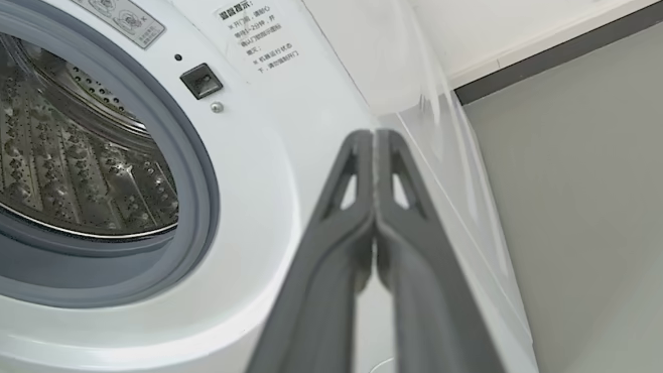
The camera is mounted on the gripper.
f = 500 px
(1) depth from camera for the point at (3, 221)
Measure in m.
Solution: approx. 0.574 m
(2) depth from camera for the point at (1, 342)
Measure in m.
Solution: approx. 0.585 m
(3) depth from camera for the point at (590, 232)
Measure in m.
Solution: approx. 0.657 m
